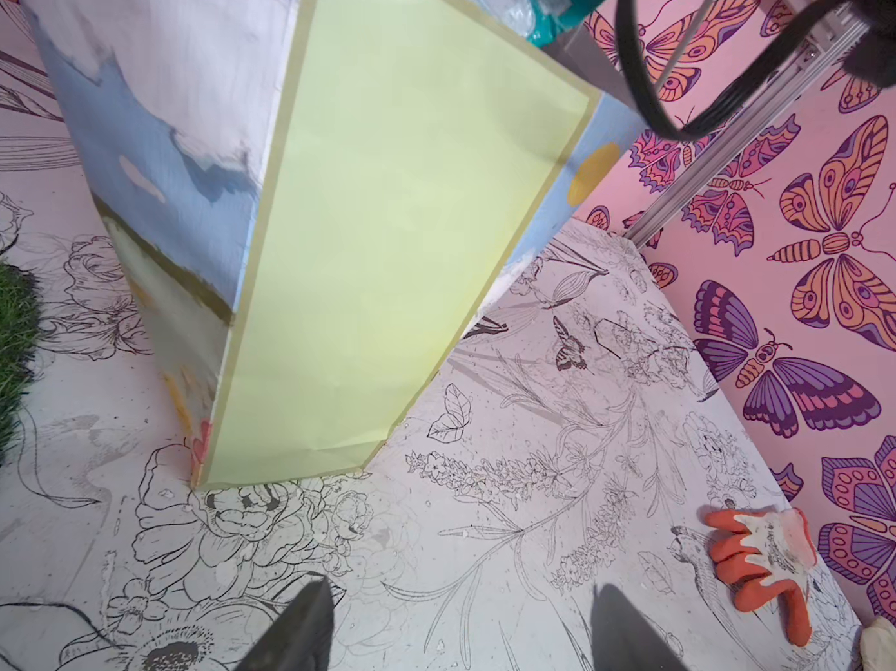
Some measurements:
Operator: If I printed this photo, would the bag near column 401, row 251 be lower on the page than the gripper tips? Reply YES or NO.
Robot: NO
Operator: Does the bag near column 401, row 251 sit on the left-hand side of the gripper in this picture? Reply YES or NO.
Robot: YES
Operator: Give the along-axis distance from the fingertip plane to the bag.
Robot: approximately 11.3 cm
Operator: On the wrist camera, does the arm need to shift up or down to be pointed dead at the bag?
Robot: up
